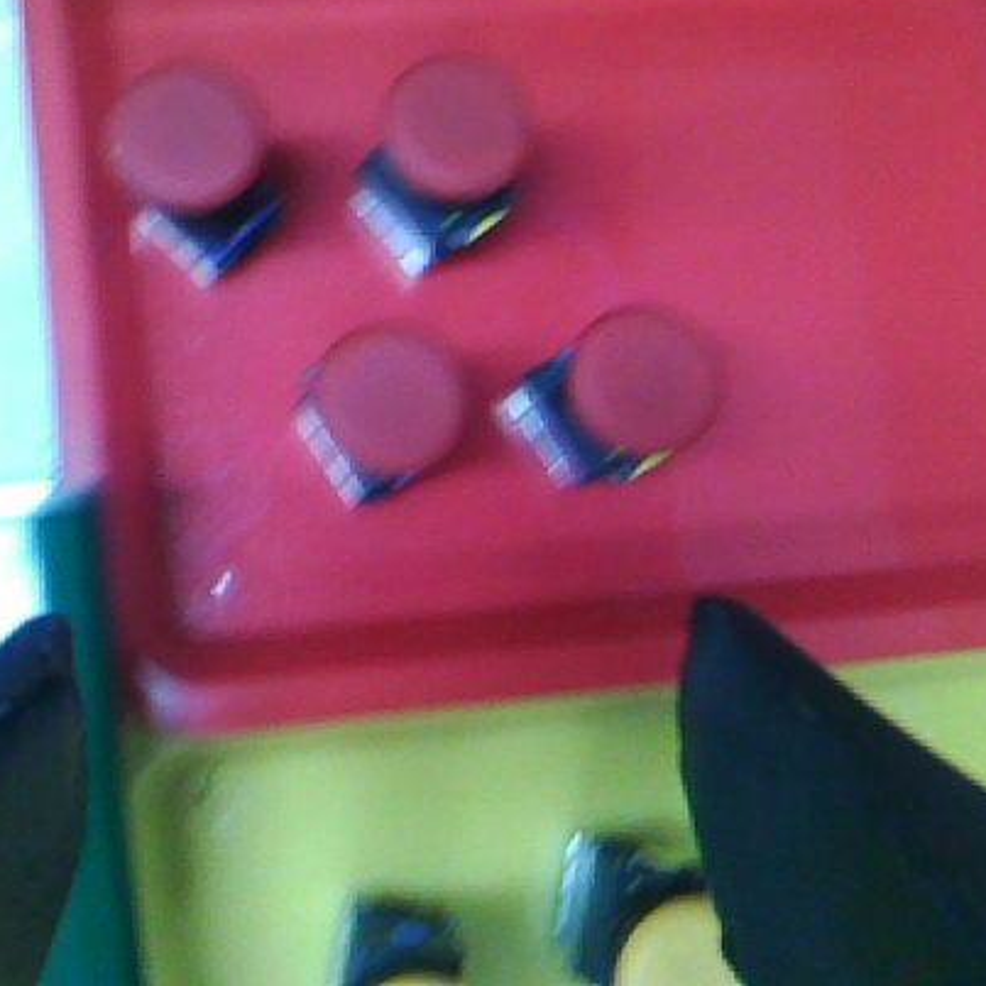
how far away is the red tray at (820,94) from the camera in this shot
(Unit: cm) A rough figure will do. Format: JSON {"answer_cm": 40}
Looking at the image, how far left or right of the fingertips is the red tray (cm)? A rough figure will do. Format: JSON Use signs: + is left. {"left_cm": -14}
